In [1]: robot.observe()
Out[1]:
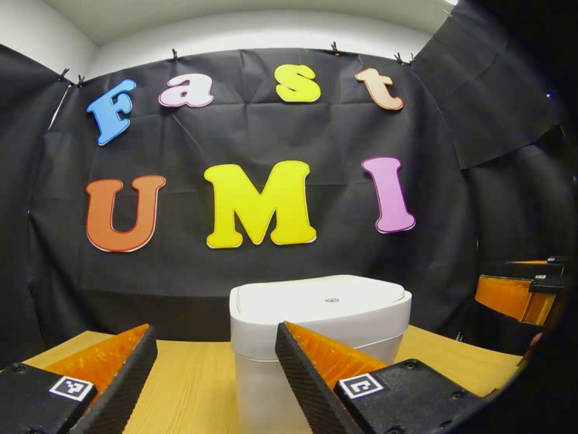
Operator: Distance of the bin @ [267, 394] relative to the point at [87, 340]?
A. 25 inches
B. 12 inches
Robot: A. 25 inches
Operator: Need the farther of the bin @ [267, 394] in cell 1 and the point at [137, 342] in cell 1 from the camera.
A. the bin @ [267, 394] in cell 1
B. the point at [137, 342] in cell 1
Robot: A. the bin @ [267, 394] in cell 1
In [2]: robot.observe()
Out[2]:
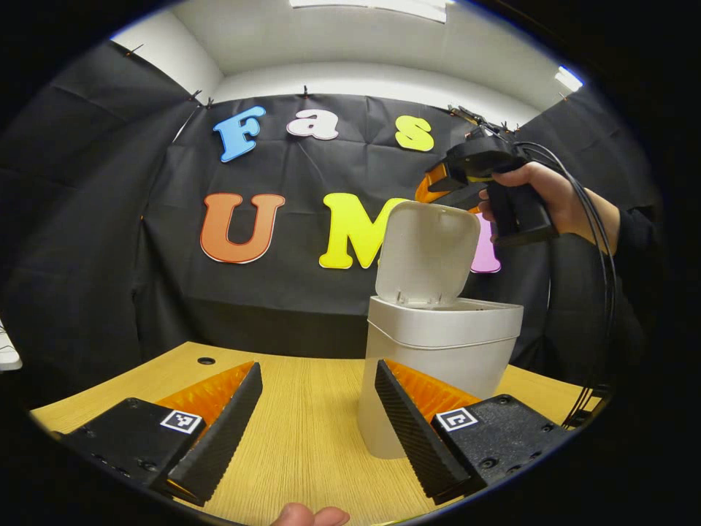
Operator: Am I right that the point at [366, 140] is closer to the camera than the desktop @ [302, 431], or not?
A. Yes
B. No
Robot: B. No
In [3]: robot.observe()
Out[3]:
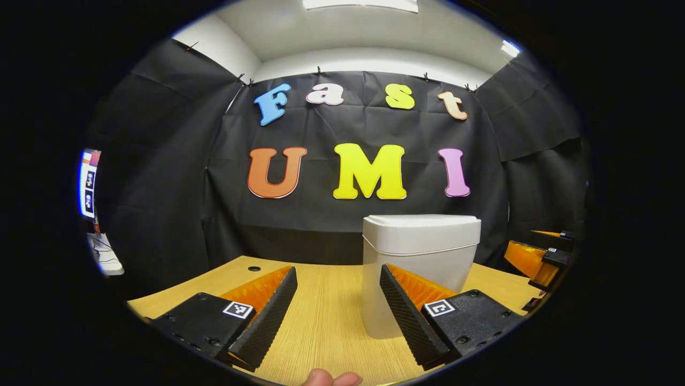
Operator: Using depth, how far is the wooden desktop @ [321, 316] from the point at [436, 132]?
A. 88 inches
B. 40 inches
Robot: B. 40 inches
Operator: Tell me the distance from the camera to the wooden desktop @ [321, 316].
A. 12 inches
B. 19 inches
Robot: A. 12 inches
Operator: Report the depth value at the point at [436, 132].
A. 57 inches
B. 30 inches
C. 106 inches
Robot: B. 30 inches
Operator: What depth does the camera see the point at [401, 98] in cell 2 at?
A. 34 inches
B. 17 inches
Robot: A. 34 inches
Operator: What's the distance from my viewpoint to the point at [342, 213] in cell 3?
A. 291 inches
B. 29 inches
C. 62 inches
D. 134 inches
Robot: B. 29 inches
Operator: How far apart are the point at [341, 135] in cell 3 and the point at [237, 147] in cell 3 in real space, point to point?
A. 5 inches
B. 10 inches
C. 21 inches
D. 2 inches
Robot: C. 21 inches
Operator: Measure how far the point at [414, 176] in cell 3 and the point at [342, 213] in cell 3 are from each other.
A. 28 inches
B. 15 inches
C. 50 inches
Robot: B. 15 inches
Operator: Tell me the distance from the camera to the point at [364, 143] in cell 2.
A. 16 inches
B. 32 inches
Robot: B. 32 inches
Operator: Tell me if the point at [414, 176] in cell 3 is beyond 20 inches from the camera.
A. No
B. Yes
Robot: B. Yes
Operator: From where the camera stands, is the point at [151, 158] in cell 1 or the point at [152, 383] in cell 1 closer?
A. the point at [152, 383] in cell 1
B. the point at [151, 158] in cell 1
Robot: A. the point at [152, 383] in cell 1
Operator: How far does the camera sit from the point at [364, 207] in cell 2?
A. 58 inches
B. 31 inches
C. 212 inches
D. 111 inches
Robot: B. 31 inches
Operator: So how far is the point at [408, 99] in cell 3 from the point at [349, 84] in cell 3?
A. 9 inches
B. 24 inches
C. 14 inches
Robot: C. 14 inches
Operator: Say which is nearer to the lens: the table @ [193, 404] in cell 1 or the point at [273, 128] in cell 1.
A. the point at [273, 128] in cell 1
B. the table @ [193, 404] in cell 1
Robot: B. the table @ [193, 404] in cell 1
